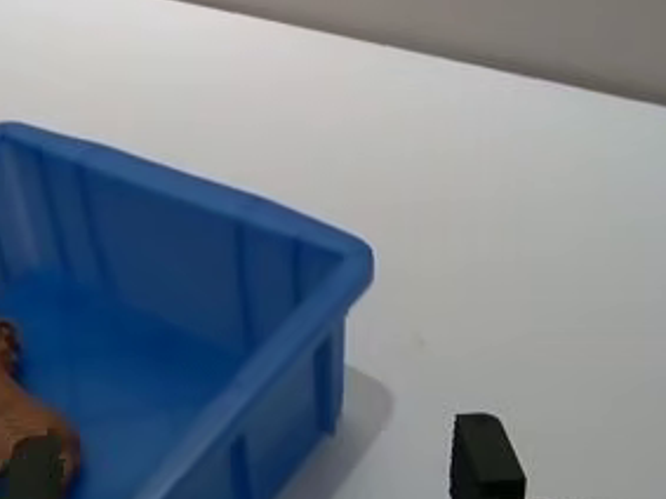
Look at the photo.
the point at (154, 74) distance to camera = 21.3 inches
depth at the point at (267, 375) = 10.2 inches
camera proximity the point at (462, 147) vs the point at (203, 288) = the point at (203, 288)
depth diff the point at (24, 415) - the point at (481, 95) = -8.1 inches
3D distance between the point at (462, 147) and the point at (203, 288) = 7.2 inches
